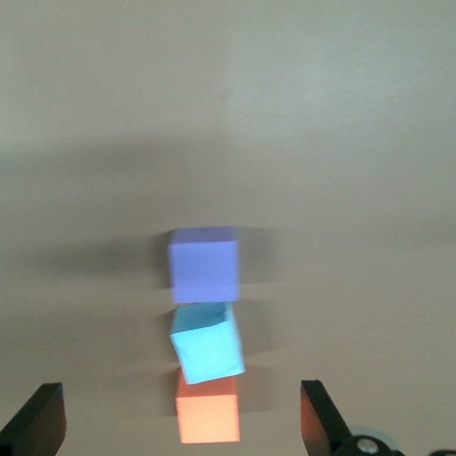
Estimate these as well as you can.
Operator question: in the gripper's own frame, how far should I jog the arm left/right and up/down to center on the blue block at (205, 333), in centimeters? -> 0.9 cm to the right, 5.8 cm down
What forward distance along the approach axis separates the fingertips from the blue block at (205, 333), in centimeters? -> approximately 22.8 cm
